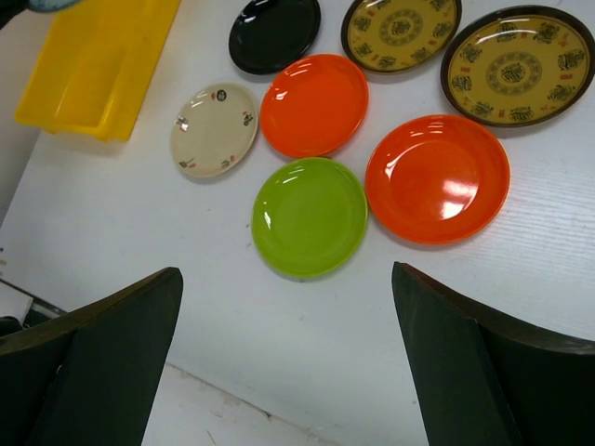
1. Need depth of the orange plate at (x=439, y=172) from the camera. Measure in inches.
Depth: 16.1 in.
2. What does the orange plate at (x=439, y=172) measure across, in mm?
It measures about 148 mm.
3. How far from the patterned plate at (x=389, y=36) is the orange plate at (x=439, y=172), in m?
I'd say 0.203 m.
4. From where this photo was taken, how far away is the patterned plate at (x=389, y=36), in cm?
About 47.6 cm from the camera.
